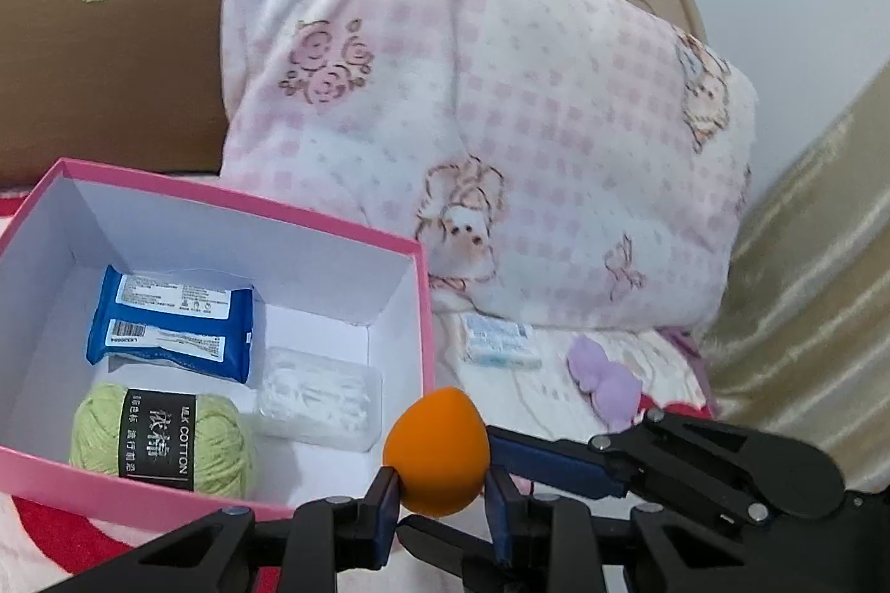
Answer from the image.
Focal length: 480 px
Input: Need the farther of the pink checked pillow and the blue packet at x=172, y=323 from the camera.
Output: The pink checked pillow lies farther out.
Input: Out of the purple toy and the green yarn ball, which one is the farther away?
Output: The more distant is the purple toy.
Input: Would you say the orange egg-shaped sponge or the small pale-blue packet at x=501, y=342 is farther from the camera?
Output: The small pale-blue packet, it's more distant.
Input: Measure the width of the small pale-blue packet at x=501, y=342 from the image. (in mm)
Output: It's about 47 mm across.
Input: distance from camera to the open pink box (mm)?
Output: Looks like 315 mm.
